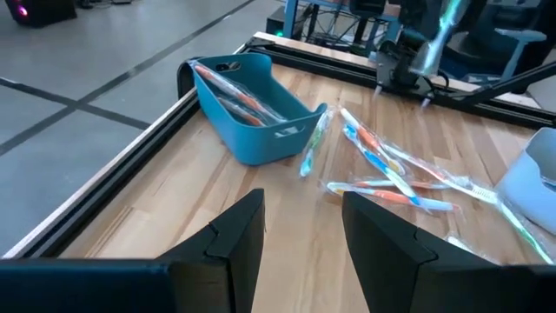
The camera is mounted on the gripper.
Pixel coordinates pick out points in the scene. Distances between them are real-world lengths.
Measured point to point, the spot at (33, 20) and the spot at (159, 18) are 1.2 m apart.
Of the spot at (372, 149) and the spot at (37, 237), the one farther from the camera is the spot at (372, 149).
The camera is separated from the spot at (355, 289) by 0.3 m.
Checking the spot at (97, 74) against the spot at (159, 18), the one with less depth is the spot at (97, 74).
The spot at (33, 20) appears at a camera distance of 2.6 m.
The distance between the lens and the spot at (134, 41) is 2.7 m.
